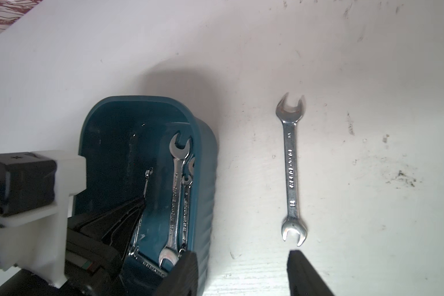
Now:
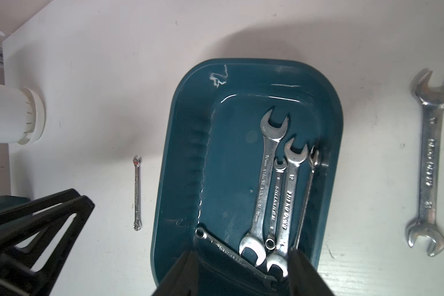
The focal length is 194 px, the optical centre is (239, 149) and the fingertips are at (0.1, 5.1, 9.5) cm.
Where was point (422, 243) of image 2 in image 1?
[294, 236]
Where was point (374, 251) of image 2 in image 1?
[261, 248]
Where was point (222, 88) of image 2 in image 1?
[132, 118]
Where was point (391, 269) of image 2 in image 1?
[274, 262]
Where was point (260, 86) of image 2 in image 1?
[161, 115]
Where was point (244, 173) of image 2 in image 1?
[160, 193]
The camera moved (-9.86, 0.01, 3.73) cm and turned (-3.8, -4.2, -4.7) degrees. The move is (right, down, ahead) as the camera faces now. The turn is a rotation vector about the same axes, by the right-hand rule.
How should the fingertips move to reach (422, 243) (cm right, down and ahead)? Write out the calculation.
In image 1: (294, 236)
Lens distortion: small
With the camera's turn undone = (294, 236) rotated by (3.8, 4.2, 4.7) degrees = (301, 227)
Disparity in x = 301 - 422 = -121 px
Pixels from centre = 301 - 239 = 62 px
Depth = (focal length * move right - pixels from centre * move ahead) / disparity = (194 * (-9.86) - 62 * 3.73) / (-121) = (-1912.84 - 231.26) / (-121) = -2144.1 / (-121) = 17.7 cm
Right of the camera: about 16.8 cm
Down from the camera: about 8.0 cm
From the fingertips = (right, down, depth) - fingertips = (16.8, 8.0, 17.7) - (0.1, 5.1, 9.5) = (16.7, 2.9, 8.2) cm
Between the fingers? no
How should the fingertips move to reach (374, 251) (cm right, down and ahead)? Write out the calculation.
In image 1: (261, 248)
Lens distortion: small
With the camera's turn undone = (261, 248) rotated by (3.8, 4.2, 4.7) degrees = (267, 235)
Disparity in x = 267 - 374 = -107 px
Pixels from centre = 267 - 239 = 28 px
Depth = (focal length * move right - pixels from centre * move ahead) / disparity = (194 * (-9.86) - 28 * 3.73) / (-107) = (-1912.84 - 104.44) / (-107) = -2017.28 / (-107) = 18.9 cm
Right of the camera: about 13.2 cm
Down from the camera: about 9.2 cm
From the fingertips = (right, down, depth) - fingertips = (13.2, 9.2, 18.9) - (0.1, 5.1, 9.5) = (13.1, 4.1, 9.4) cm
Between the fingers? no
